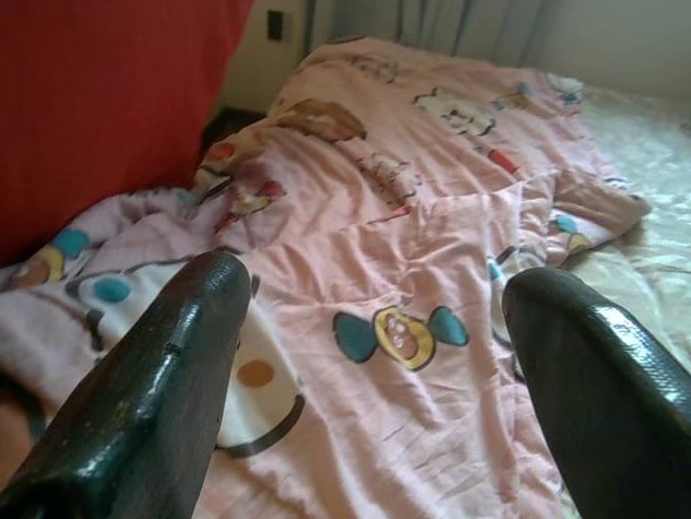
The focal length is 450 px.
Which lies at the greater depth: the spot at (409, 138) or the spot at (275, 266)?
The spot at (409, 138).
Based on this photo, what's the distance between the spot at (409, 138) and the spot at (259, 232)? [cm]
40.8cm.
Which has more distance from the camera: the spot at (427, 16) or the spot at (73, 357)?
The spot at (427, 16).
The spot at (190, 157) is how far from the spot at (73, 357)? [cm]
42.1cm.
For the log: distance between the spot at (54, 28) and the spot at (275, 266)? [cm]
26.5cm.
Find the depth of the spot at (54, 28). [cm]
28.6cm.
